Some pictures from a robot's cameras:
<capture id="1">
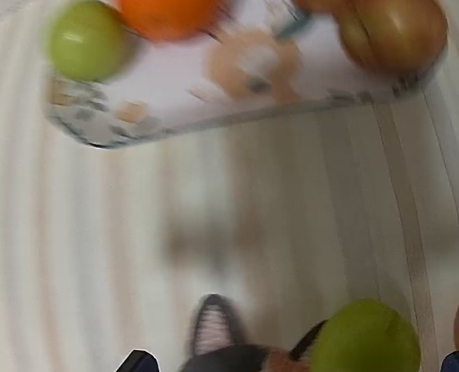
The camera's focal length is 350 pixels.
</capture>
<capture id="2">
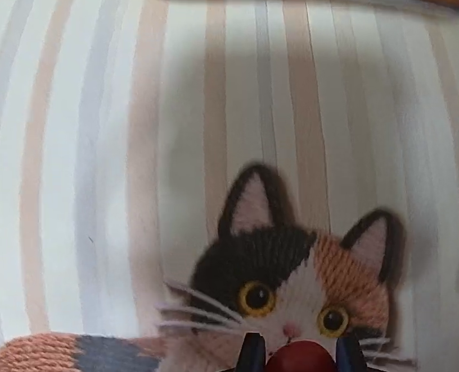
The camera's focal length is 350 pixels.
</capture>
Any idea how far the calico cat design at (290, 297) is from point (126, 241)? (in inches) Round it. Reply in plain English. The real-world distance between the calico cat design at (290, 297) and point (126, 241) is approximately 3 inches.
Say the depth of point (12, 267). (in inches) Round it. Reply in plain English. Seen from the camera, point (12, 267) lies at a depth of 6 inches.
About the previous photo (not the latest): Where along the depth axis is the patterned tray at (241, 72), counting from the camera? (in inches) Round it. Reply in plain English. From where the picture was taken, the patterned tray at (241, 72) is about 9 inches away.
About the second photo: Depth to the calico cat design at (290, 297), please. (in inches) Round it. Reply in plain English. Along the camera's viewing axis, the calico cat design at (290, 297) is 6 inches out.
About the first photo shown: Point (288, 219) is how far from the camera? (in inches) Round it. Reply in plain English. The range from the camera to point (288, 219) is 8 inches.
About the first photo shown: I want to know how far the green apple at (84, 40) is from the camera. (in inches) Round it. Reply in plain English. Looking through the camera, the green apple at (84, 40) is about 8 inches away.
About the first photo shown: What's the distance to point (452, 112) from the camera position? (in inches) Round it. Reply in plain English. Point (452, 112) lies at roughly 8 inches from the camera.
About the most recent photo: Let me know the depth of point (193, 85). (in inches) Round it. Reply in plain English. The camera's distance to point (193, 85) comes out to 7 inches.
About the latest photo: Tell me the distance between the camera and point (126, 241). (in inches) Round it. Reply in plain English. Seen from the camera, point (126, 241) lies at a depth of 6 inches.
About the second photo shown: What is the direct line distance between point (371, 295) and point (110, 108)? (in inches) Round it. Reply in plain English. From point (371, 295) to point (110, 108) it is 6 inches.
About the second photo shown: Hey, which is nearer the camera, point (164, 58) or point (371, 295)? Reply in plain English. Looking at point (164, 58) and point (371, 295), what sits nearer the lens is point (371, 295).
